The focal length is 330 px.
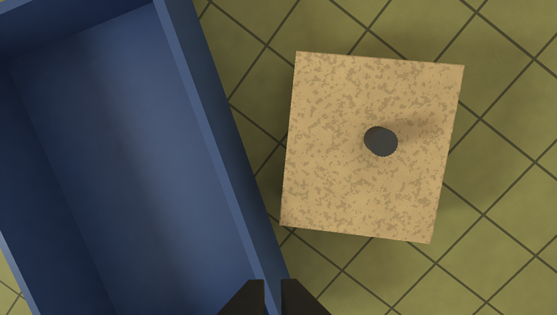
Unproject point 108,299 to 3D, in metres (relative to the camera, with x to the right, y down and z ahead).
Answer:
(-0.163, 0.136, 0.313)

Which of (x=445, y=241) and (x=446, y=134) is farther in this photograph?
(x=445, y=241)

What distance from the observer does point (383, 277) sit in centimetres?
29.0

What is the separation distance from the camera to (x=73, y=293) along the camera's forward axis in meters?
0.28

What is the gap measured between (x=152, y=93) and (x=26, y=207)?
0.441 feet

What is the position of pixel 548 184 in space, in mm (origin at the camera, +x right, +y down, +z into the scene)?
(217, 21, 263)

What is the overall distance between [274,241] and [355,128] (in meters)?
0.12

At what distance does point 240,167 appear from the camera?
250 millimetres

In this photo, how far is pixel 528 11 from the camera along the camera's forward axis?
0.797 ft

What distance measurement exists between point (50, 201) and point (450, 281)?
1.163 feet

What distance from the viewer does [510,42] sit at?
0.812 feet

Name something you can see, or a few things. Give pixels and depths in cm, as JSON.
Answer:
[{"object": "bin", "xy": [124, 164], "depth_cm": 29.0}, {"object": "cap", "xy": [380, 141], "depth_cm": 19.7}, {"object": "box", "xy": [340, 157], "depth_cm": 22.2}]

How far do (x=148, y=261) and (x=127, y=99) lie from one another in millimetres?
149

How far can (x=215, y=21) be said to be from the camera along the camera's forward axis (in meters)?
0.27

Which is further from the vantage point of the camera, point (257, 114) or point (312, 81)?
point (257, 114)

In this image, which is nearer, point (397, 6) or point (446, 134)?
point (446, 134)

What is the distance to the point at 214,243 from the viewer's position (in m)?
0.30

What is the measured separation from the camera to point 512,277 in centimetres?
27.9
